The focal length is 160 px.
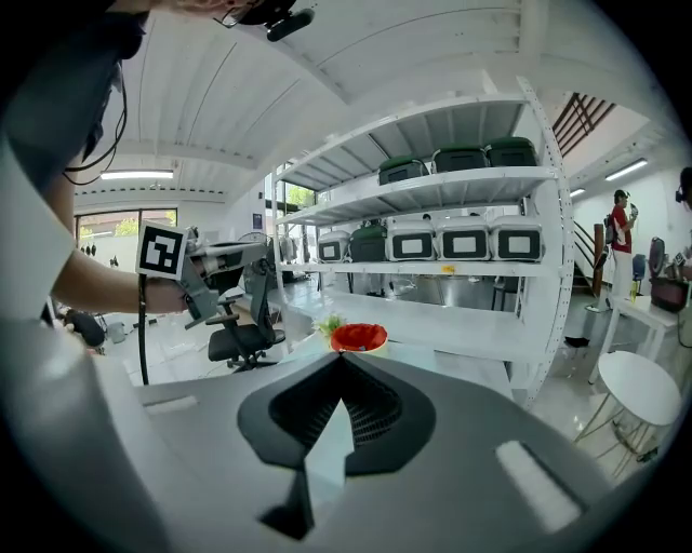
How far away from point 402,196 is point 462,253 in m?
0.486

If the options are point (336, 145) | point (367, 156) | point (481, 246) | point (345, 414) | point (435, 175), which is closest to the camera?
point (345, 414)

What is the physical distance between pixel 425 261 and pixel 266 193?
5.062 m

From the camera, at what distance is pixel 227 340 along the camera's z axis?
3.566 feet

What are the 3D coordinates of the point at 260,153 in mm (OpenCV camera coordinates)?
(-1422, -1982, 2149)

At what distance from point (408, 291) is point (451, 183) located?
2.847 metres

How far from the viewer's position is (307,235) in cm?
529.1

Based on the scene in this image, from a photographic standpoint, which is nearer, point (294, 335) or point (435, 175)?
point (435, 175)

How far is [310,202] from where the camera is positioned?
5.810 metres

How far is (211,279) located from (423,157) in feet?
5.052

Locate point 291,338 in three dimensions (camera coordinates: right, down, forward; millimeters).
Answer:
(-591, 711, 1646)

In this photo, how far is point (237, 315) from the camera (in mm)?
1006

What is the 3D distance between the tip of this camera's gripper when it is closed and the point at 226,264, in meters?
0.198

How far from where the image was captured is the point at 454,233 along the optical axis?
76.4cm

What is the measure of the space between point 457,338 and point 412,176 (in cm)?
93.0

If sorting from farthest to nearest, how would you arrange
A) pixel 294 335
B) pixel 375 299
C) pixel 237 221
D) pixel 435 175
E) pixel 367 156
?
pixel 237 221, pixel 294 335, pixel 375 299, pixel 367 156, pixel 435 175

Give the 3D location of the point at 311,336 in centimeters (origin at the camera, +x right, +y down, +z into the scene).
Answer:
(-18.9, 35.2, 86.1)

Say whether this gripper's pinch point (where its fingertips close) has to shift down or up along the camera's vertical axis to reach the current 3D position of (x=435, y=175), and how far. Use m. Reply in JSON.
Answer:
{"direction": "up", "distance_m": 0.502}

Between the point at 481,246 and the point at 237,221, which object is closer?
the point at 481,246

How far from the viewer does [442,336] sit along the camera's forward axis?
778 mm

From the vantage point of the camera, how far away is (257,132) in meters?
1.642

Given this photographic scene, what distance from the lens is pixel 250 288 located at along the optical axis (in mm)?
3532

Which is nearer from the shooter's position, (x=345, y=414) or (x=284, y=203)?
(x=345, y=414)

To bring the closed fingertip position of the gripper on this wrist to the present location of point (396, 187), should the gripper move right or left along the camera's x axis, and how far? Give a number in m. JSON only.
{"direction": "right", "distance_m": 0.259}

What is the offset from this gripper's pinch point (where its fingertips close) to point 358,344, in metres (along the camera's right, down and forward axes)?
(0.054, 0.213, 0.475)

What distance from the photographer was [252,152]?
2.067 meters

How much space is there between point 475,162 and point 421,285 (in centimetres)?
322.6
